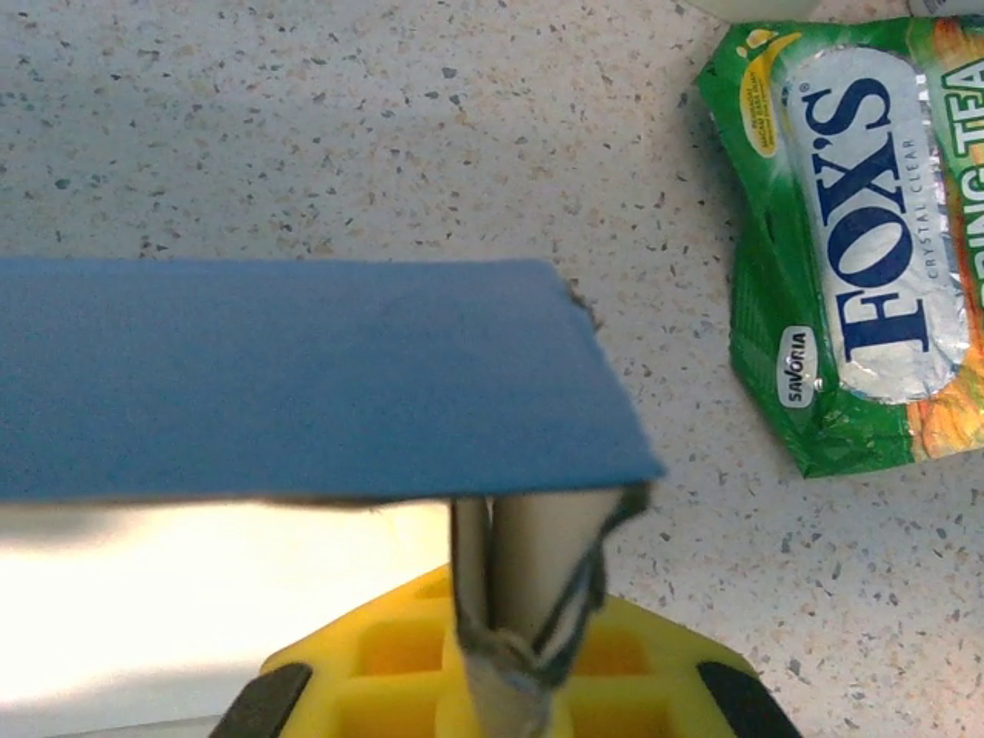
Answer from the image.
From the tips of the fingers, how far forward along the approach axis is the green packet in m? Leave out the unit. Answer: 0.107
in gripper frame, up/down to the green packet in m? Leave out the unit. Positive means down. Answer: -0.062
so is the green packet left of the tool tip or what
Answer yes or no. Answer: No
